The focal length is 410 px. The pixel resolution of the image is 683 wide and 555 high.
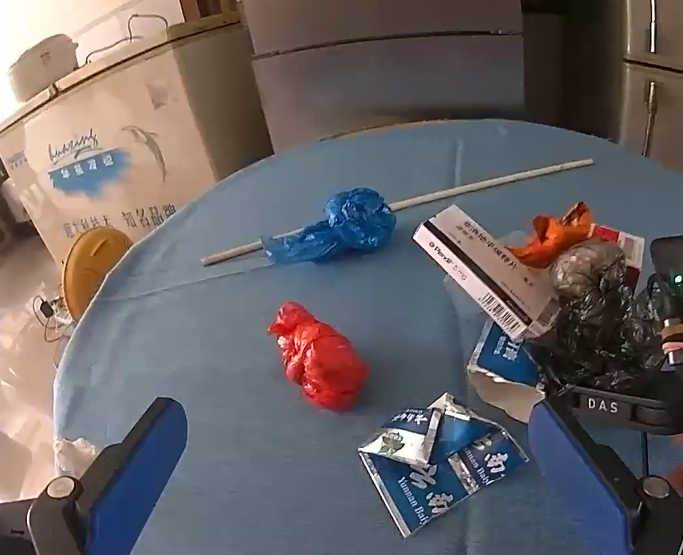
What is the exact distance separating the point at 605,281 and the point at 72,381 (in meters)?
0.488

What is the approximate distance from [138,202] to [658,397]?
1.381 meters

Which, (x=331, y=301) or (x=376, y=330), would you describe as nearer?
(x=376, y=330)

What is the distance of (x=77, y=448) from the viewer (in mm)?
267

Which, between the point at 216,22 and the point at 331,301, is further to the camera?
the point at 216,22

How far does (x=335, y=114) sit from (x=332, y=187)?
0.356 m

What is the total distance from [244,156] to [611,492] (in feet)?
4.105

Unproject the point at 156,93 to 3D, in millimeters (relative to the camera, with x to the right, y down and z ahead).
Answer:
(-509, -503, 944)

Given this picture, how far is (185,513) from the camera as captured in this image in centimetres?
23.7

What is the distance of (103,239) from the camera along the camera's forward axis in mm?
1086

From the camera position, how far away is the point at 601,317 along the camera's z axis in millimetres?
206

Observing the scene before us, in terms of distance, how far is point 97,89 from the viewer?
95.6cm

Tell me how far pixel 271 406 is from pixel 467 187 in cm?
36.2

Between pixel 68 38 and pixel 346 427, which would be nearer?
pixel 346 427

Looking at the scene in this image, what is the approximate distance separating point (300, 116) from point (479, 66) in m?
0.404

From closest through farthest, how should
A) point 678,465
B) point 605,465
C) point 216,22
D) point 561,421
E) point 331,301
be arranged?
point 605,465
point 561,421
point 678,465
point 331,301
point 216,22

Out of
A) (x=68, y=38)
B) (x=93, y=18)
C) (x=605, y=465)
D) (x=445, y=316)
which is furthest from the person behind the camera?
(x=93, y=18)

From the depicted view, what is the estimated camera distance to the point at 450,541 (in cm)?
19.7

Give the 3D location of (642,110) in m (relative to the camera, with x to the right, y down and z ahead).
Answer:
(0.643, -0.363, 0.635)

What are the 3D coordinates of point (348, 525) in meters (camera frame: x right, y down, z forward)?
(0.003, 0.155, 0.218)

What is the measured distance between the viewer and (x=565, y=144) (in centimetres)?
56.9

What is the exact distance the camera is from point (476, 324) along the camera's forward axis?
12.82 inches

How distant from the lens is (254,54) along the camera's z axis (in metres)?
0.781
